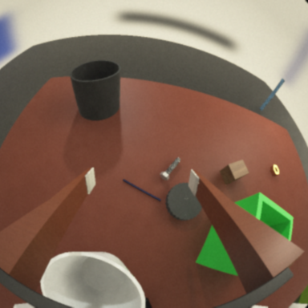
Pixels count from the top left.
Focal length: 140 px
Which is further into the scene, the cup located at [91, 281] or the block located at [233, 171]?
It would be the block.

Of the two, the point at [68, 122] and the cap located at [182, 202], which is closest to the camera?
Going with the cap located at [182, 202].

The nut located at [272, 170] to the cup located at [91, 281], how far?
roughly 42.6 cm

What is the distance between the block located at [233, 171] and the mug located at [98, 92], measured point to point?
Approximately 25.5 cm.

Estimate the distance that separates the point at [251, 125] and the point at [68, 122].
About 47.9 cm apart.

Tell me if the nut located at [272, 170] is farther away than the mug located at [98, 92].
yes

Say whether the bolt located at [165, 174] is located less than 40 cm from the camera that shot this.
yes

